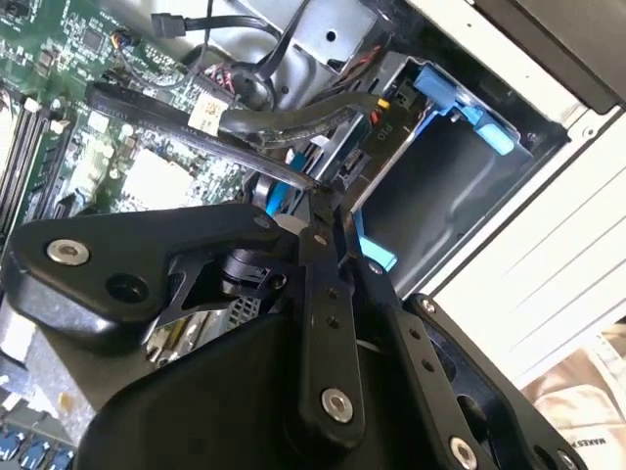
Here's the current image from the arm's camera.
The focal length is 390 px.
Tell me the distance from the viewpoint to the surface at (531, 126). 15 centimeters
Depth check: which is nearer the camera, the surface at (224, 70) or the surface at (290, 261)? The surface at (290, 261)
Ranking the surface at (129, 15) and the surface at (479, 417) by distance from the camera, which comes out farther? The surface at (129, 15)
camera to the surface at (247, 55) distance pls 28 centimeters
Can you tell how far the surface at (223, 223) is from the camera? 10 centimeters
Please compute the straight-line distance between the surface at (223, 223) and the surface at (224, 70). 21 centimeters
